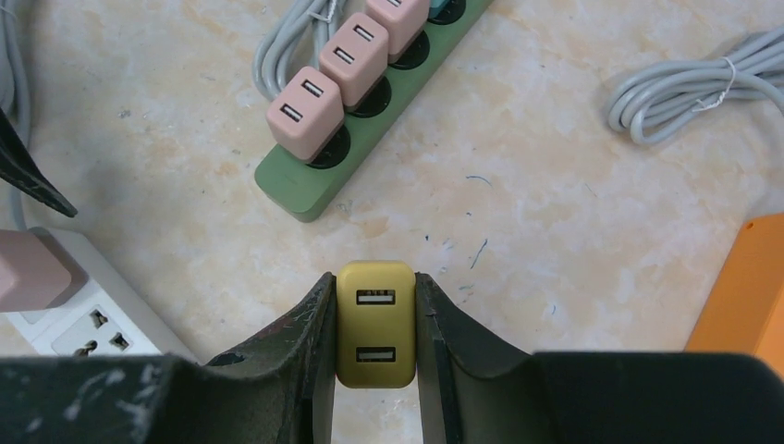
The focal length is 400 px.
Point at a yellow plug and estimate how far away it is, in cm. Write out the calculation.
Position in the image: (376, 310)
Endpoints: (376, 262), (376, 388)
Size in pixels = 388 - 262 = 126 px
Actual size: about 4.0 cm
Depth = focal length * actual size / size in pixels = 400 * 4.0 / 126 = 12.7 cm
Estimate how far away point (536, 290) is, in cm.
28.5
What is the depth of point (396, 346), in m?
0.13
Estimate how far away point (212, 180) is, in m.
0.28
